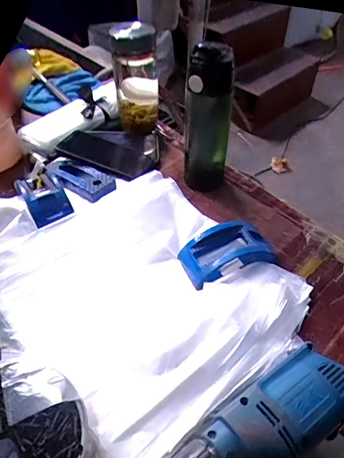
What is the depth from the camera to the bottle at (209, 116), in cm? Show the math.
Opposite edges: (212, 41), (203, 192)
Actual size parallel to the image plane: about 23.4 cm
Size in pixels = sqrt((212 - 203)^2 + (192 - 41)^2) = 151 px
Focal length: about 380 px
Distance = focal length * actual size / size in pixels = 380 * 23.4 / 151 = 58.9 cm
